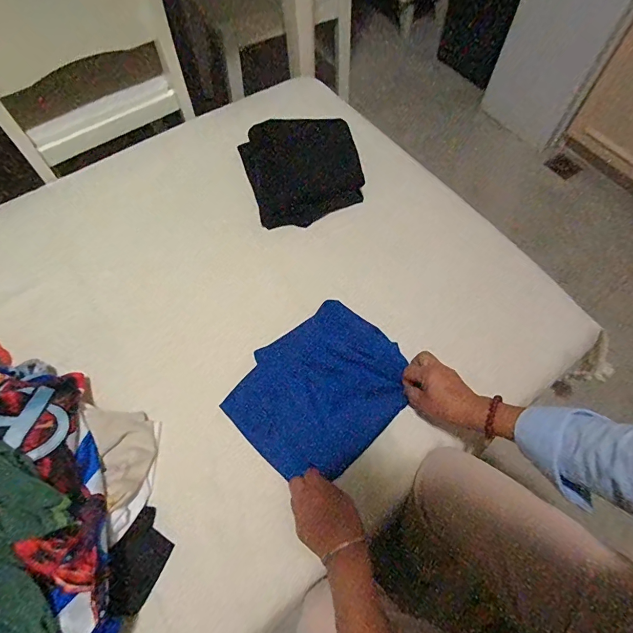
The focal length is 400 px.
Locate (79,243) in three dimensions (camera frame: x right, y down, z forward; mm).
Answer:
(-472, -146, 800)

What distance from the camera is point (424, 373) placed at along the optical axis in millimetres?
566

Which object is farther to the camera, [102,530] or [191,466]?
[191,466]

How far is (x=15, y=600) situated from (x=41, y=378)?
27.7 centimetres

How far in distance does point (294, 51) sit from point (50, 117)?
2.017 feet

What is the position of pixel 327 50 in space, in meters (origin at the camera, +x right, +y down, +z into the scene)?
(0.033, -0.804, 1.213)

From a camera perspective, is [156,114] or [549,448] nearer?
[549,448]

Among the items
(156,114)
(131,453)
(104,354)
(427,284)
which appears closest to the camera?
(131,453)

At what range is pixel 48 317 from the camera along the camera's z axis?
27.77 inches

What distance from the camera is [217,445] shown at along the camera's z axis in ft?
2.038

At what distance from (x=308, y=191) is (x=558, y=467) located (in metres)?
0.623

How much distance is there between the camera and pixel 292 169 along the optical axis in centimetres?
80.2

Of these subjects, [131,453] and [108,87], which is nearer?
[131,453]

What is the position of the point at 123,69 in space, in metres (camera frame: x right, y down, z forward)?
(-0.420, -0.535, 0.872)

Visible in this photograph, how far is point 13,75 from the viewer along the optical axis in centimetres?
78.0

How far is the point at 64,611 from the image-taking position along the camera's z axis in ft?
1.351

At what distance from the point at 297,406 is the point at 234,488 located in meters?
0.156

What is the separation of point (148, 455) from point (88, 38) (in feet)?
2.681

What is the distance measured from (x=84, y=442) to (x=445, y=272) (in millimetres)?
713

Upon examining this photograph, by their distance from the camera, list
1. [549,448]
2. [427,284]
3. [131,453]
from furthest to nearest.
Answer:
[427,284] > [131,453] > [549,448]

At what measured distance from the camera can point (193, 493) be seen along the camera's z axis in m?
0.579

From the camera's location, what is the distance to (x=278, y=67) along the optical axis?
112.2 cm

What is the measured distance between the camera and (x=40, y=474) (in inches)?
17.56
